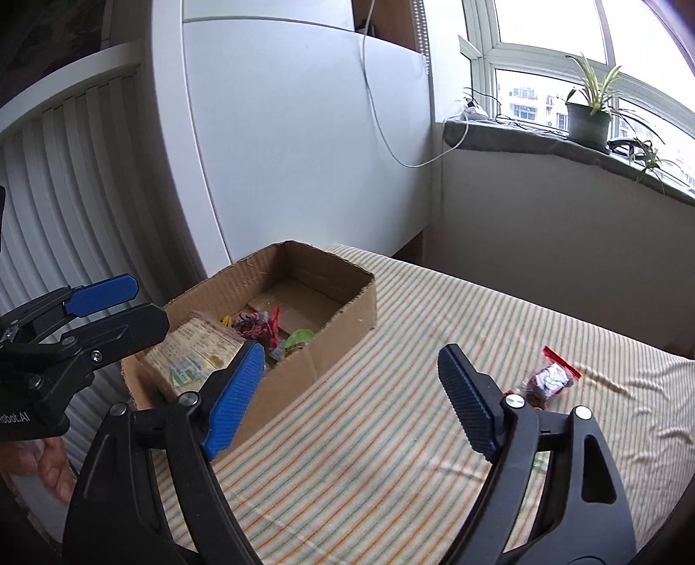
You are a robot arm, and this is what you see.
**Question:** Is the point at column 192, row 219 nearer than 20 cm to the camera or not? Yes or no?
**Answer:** no

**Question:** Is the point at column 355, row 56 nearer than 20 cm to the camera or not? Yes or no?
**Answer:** no

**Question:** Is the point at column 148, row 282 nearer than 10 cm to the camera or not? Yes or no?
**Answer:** no

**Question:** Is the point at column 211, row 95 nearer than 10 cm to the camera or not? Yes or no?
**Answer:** no

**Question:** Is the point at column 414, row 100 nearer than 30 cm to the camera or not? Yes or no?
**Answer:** no

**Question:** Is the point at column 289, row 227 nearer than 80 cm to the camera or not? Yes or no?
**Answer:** yes

